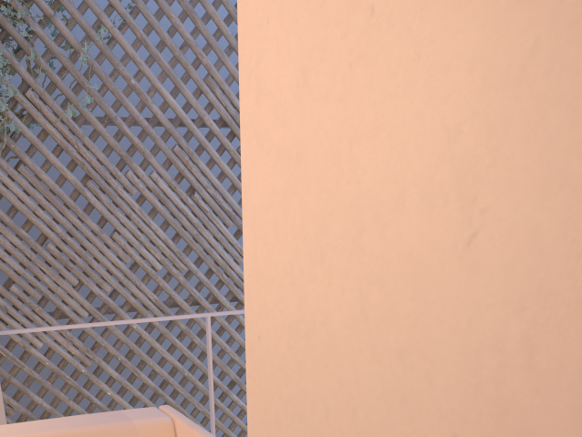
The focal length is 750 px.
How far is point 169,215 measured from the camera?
3714mm

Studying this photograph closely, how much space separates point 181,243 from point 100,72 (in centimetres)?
170

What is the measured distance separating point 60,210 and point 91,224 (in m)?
0.14

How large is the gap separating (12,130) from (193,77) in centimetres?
87

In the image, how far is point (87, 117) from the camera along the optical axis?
3519 mm

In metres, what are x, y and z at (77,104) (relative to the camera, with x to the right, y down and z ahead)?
(-0.88, -0.43, 3.49)

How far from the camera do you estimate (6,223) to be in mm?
3308

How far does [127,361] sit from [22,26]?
4.40ft

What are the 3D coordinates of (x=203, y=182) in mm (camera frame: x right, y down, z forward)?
(-407, -150, 3815)

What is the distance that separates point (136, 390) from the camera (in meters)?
3.60

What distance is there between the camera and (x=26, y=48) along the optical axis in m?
3.39

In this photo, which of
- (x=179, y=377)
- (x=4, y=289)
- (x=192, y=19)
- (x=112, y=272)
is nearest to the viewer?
(x=4, y=289)

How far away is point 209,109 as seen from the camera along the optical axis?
390 cm

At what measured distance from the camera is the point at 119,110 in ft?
16.2

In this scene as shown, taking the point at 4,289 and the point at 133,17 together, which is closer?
the point at 4,289

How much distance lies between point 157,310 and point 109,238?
0.38 m

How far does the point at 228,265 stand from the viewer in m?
3.91

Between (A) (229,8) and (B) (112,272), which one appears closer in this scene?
(B) (112,272)

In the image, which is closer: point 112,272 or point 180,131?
point 112,272

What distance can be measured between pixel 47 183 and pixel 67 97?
0.34m

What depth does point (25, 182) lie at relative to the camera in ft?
11.0

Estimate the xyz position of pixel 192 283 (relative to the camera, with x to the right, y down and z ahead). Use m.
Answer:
(-0.64, 0.39, 5.13)

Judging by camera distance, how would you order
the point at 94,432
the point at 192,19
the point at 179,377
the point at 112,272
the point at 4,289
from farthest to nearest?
the point at 179,377 → the point at 192,19 → the point at 112,272 → the point at 4,289 → the point at 94,432
